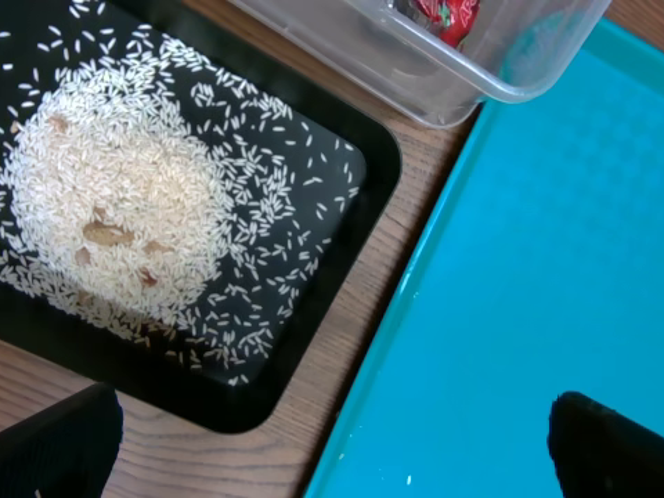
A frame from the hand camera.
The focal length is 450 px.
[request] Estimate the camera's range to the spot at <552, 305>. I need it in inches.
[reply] 11.7 inches
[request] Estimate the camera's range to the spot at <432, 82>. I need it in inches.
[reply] 10.3 inches
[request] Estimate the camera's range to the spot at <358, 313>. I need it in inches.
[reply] 11.2 inches
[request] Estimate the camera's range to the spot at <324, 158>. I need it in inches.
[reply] 10.5 inches
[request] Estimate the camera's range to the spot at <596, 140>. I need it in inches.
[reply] 11.3 inches
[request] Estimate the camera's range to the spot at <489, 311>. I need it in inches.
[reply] 11.5 inches
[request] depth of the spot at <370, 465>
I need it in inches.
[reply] 11.6 inches
